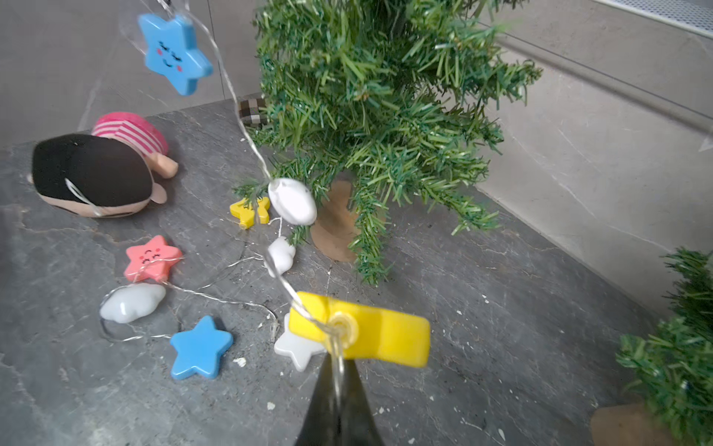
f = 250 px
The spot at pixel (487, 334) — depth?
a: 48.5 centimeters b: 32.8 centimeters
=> b: 32.8 centimeters
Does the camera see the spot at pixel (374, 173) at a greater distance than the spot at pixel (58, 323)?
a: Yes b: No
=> b: No
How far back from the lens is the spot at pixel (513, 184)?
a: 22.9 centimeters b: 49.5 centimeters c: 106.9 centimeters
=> b: 49.5 centimeters
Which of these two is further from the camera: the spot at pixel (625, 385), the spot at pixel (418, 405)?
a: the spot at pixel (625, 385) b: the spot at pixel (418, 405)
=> a: the spot at pixel (625, 385)
